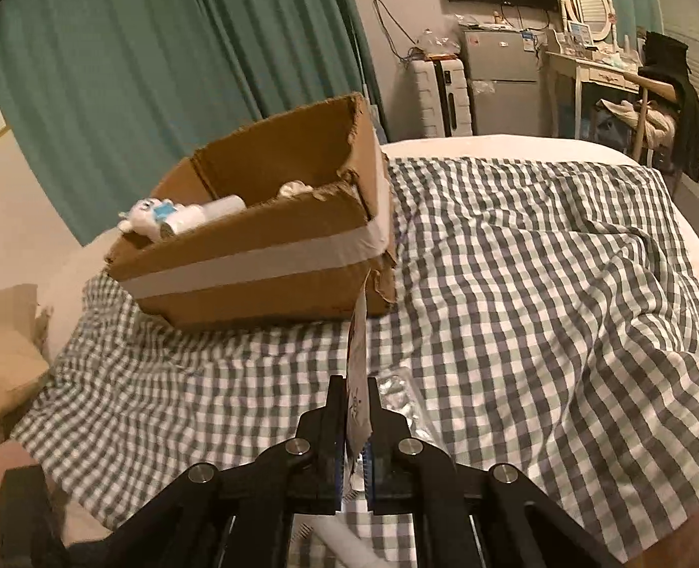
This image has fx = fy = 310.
(1) Figure out whether the white suitcase at 440,99 or the spot at 423,336 is nearer the camera.
Solution: spot at 423,336
(2) What's the distance to the cardboard box at 271,269 from the camera position? (Unit: cm) Just the number.
Solution: 25.1
(3) What is the depth separation between the spot at 560,452 and the small grey fridge at 500,84, the farther of the two? (Unit: cm) Just the number.
Solution: 108.9
(4) Looking at this photo, what's the depth of the sachet at 357,365? (Unit: cm) Just the number.
Solution: 9.4
(5) At what distance from the camera does the spot at 497,342 appear? (Unit: cm) Just the number.
Solution: 23.8
(6) Okay, the bed at 577,290 versus the spot at 475,142: which one's closer to the camera?
Solution: bed at 577,290
(7) How far does the spot at 515,282 lie from the point of view of this shot? (Unit: cm) Just the number.
Solution: 26.7
